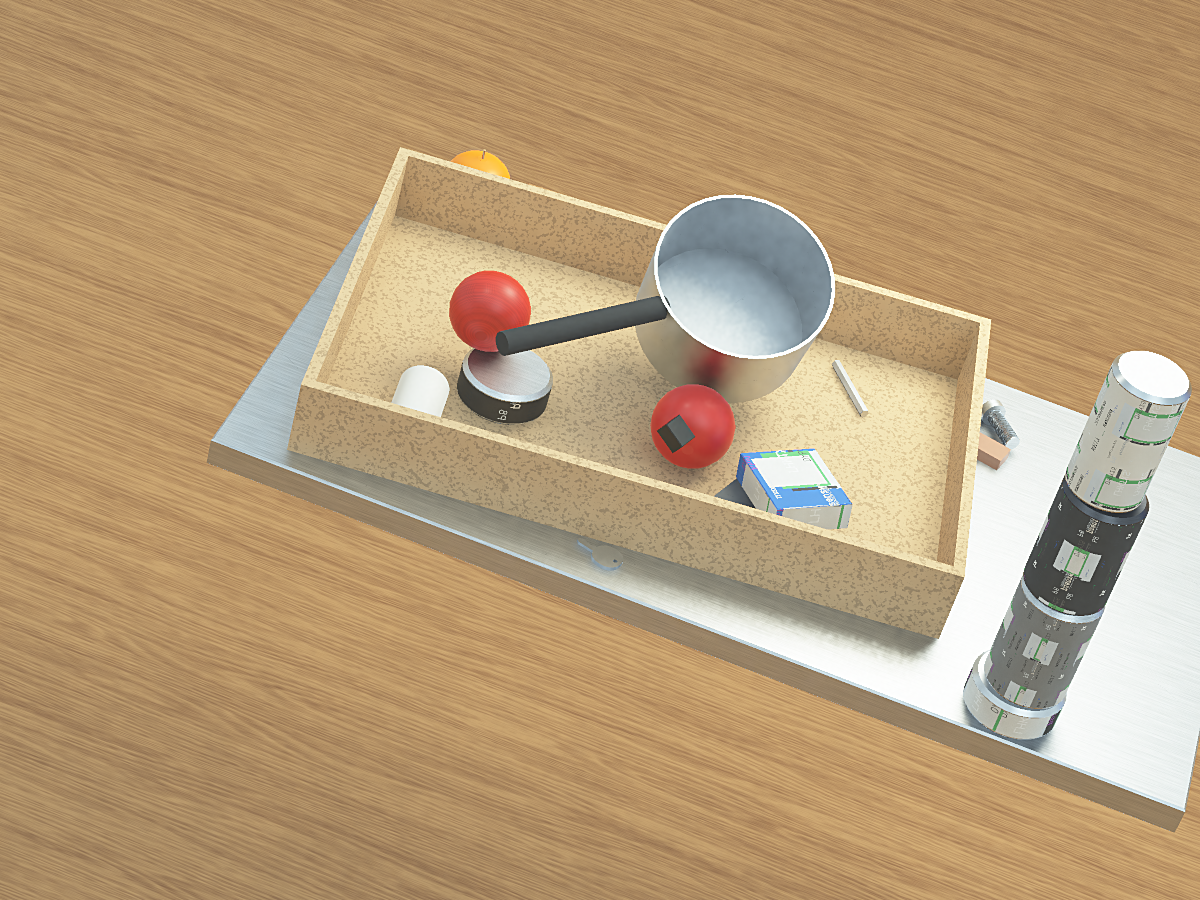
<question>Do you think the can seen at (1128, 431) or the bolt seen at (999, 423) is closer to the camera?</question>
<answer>can</answer>
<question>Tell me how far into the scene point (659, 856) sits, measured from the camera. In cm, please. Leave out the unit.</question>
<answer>327</answer>
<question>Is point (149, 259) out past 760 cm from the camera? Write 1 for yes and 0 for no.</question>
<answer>0</answer>
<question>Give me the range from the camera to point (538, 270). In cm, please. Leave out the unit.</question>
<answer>290</answer>
